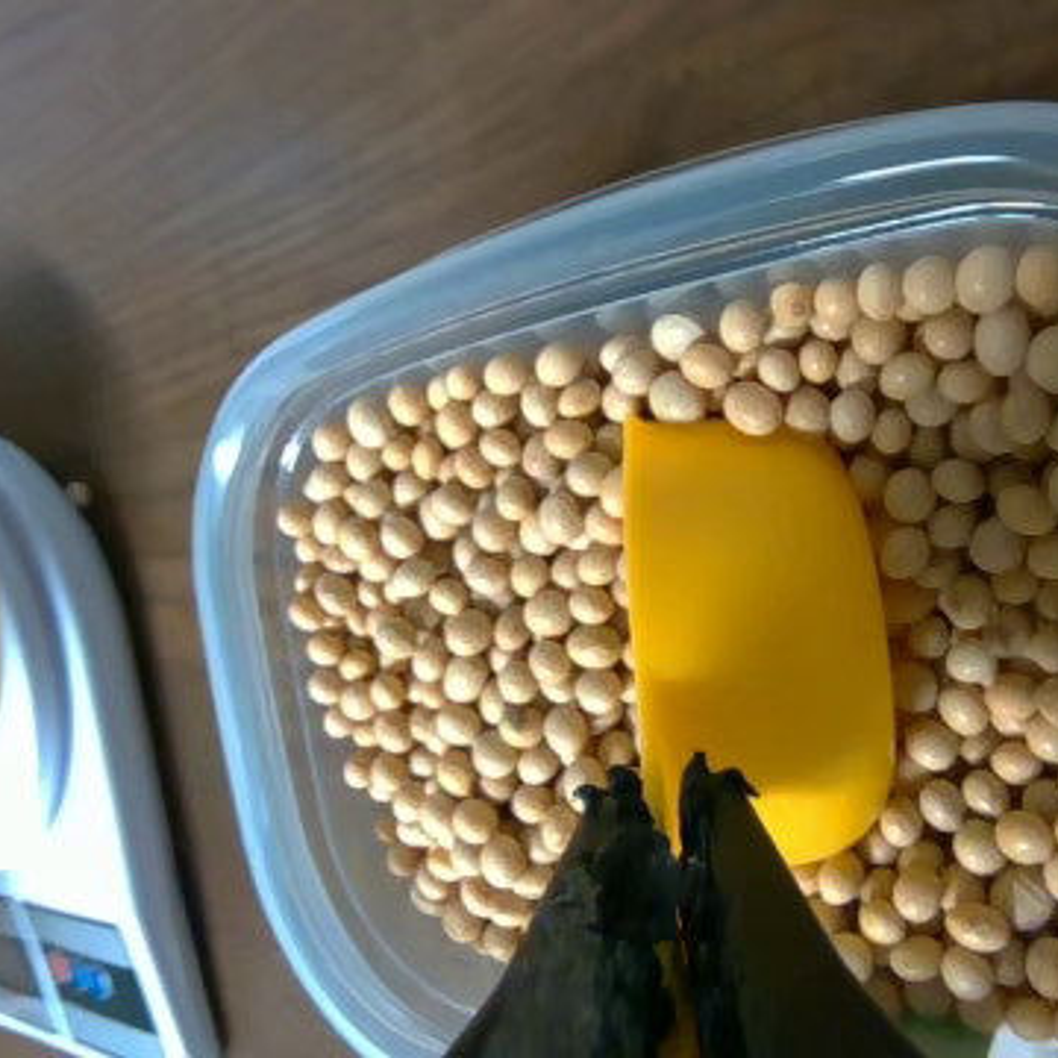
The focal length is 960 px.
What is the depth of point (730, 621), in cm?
11.2
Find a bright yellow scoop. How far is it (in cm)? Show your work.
Pixel: (759, 642)
Edge pixels: (632, 648), (881, 629)
Apparent size = √((881 − 632)² + (648 − 629)²) = 250 px
True size ≈ 3.1 cm
Distance = focal length × true size / apparent size = 960 × 3.1 / 250 = 11.9 cm
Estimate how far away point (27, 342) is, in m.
0.32
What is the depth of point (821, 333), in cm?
11.5
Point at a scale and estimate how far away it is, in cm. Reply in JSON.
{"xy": [42, 833], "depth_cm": 29.6}
